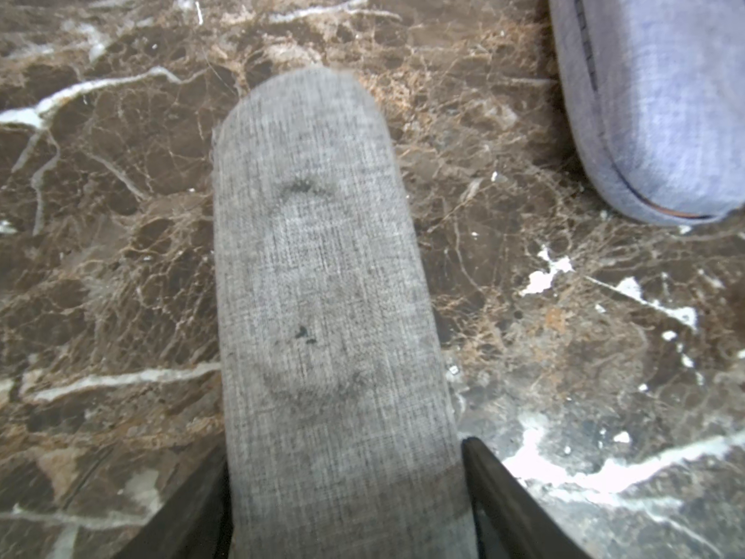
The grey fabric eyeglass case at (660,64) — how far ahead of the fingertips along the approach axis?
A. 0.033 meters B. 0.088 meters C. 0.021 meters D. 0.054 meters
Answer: D
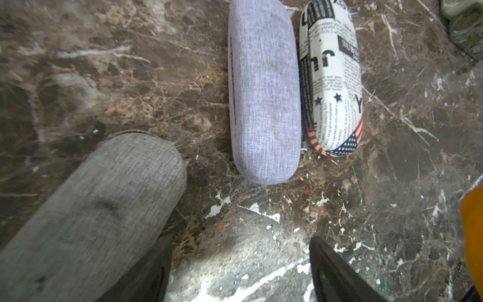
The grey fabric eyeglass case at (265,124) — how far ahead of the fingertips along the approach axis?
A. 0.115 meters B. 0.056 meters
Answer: B
